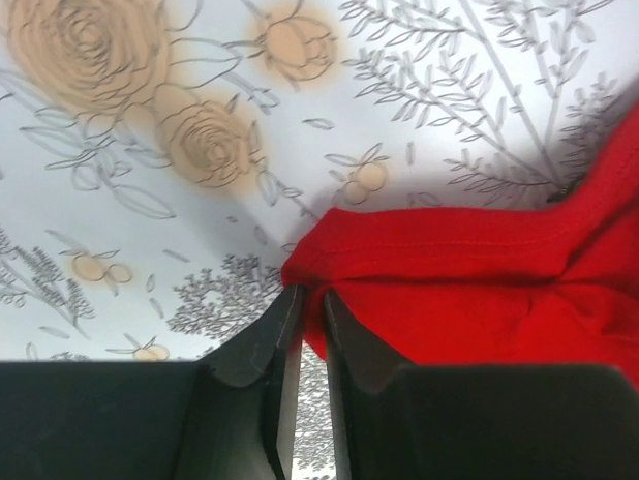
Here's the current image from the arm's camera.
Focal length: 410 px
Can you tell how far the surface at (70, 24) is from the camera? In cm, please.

10.6 centimetres

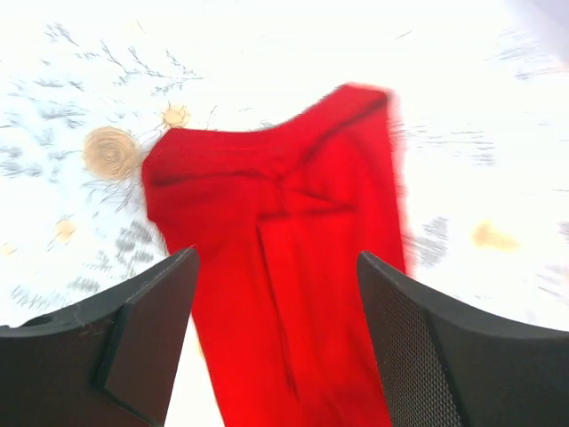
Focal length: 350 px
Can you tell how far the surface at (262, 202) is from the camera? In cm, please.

29.5 centimetres

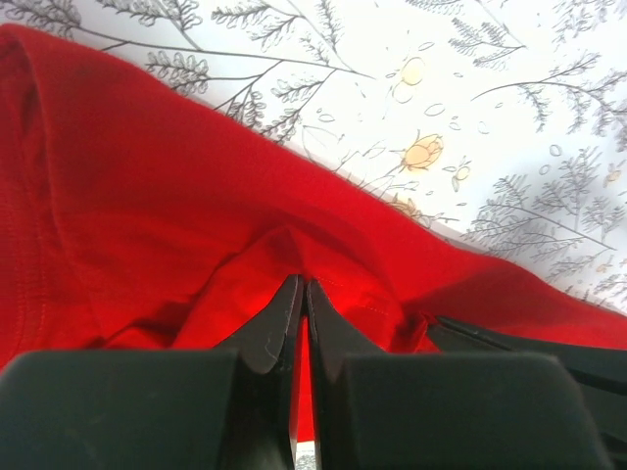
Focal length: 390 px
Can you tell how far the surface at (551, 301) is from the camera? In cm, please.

29.5 centimetres

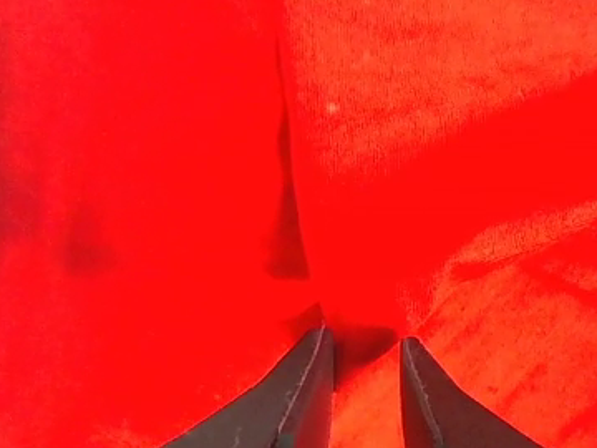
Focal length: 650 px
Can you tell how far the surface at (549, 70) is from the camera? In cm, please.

15.2 centimetres

